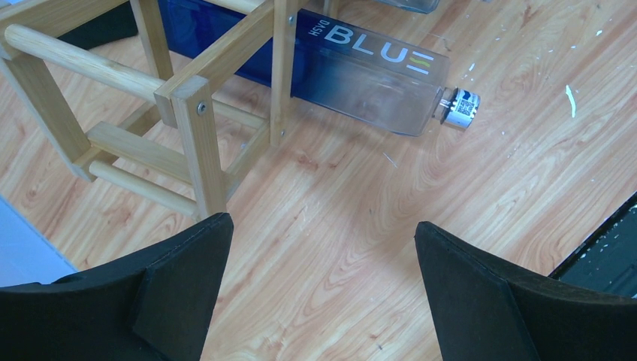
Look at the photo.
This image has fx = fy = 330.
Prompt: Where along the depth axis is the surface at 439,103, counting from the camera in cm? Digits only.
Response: 27.7

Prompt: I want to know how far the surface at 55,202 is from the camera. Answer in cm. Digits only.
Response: 44.2

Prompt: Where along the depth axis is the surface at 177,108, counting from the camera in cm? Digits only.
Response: 15.0

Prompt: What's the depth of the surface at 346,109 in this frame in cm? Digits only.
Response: 29.7

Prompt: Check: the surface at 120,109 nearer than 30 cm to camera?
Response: no

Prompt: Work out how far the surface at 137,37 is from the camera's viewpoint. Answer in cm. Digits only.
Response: 40.8

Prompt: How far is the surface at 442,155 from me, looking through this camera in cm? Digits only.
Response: 35.9

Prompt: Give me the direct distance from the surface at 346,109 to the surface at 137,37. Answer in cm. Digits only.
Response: 30.5

